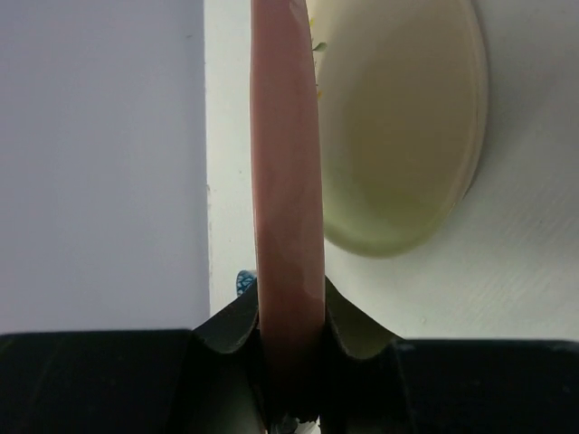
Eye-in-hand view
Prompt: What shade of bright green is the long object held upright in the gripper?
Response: It's pinkish red, not green.

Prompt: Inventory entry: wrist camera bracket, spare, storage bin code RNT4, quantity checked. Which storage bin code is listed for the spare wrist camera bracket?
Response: The storage bin code listed is RNT4.

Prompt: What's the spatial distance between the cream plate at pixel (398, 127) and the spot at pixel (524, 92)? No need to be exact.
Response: around 6 cm

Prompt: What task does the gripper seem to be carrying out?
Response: Moving a long pinkish object it has grasped

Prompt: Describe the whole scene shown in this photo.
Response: A dark gripper at the bottom of the view holds a long, pinkish-red object that runs up through the picture. Behind it, a round, pale dish rests on a light surface, with a small blue patterned item partly visible near the gripper. A plain greyish area fills the left side.

